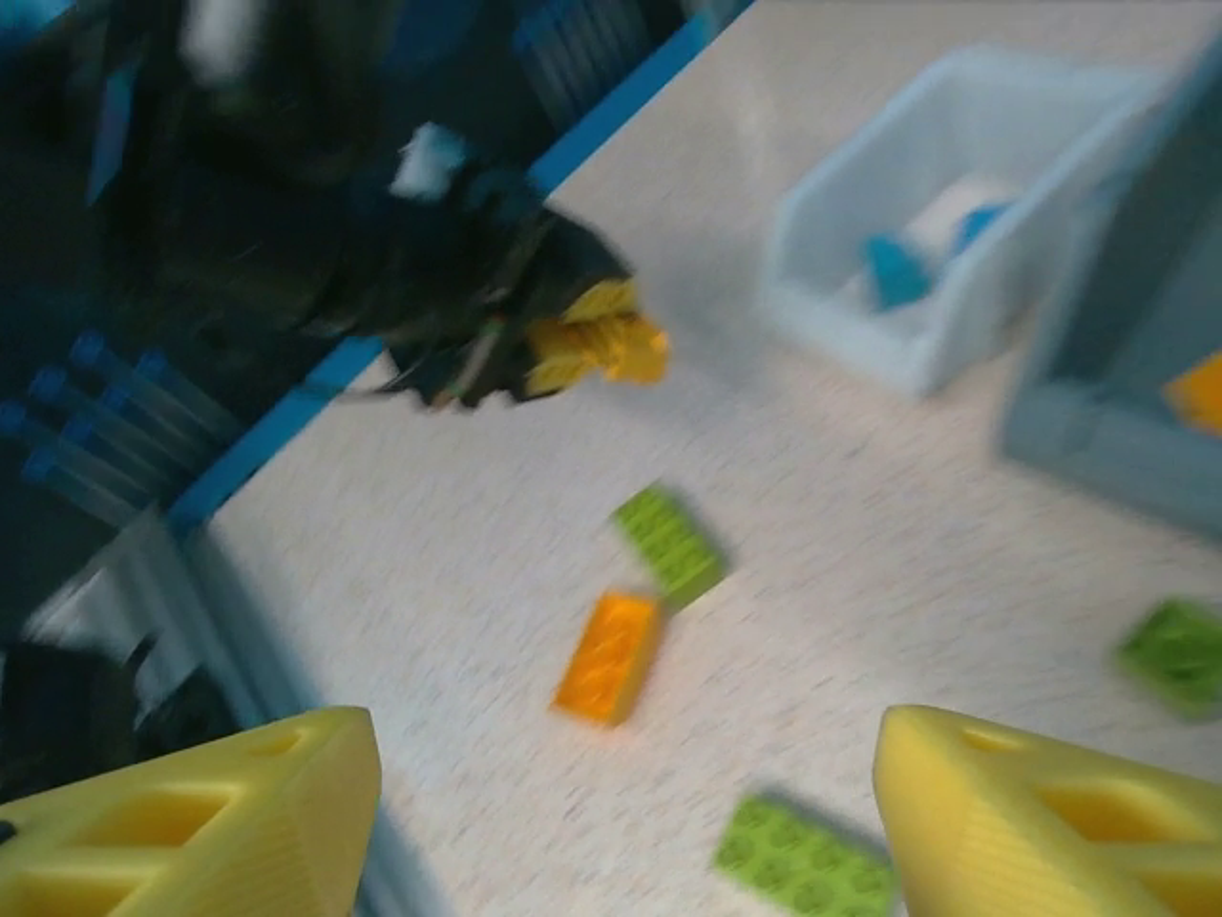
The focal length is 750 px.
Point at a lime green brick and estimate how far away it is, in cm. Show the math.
Location: (684, 564)
Edge pixels: (646, 560), (695, 527)
Apparent size = √((695 − 646)² + (560 − 527)²) = 59 px
Actual size ≈ 3.0 cm
Distance = focal length × actual size / apparent size = 750 × 3.0 / 59 = 38.1 cm
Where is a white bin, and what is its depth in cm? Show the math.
Location: (995, 125)
Edge pixels: (852, 368), (1019, 54)
Apparent size = √((1019 − 852)² + (368 − 54)²) = 356 px
Actual size ≈ 19.4 cm
Distance = focal length × actual size / apparent size = 750 × 19.4 / 356 = 40.9 cm
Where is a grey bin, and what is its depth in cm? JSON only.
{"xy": [1135, 319], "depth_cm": 35.4}
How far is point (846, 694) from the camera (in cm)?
32.3
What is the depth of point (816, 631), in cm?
34.5
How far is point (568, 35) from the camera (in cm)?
69.7
